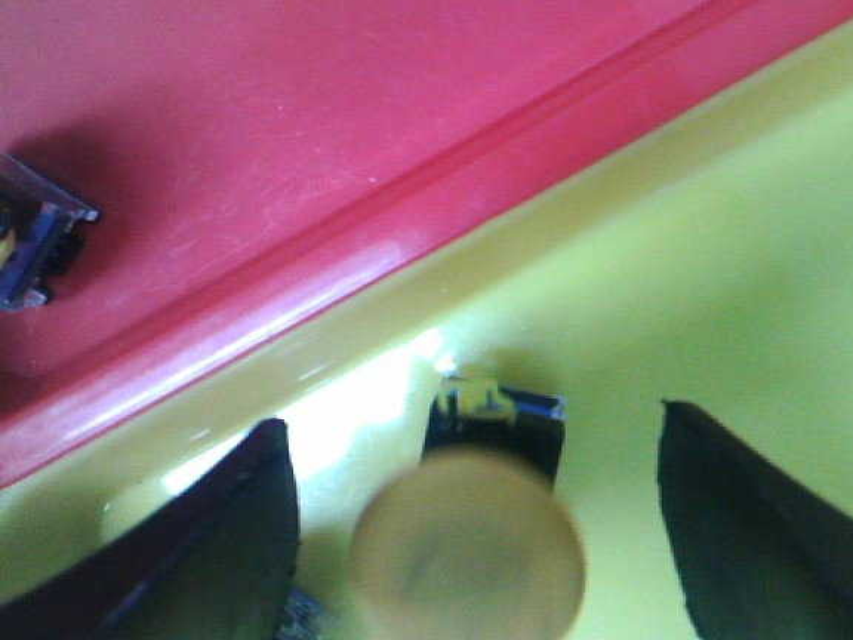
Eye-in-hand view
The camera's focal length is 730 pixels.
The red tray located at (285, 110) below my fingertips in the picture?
no
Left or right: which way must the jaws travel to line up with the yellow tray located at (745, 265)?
right
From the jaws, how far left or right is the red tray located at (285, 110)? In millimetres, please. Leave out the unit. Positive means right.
-54
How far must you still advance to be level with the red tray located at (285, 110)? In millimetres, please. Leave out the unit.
101
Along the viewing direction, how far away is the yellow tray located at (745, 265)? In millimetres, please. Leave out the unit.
189
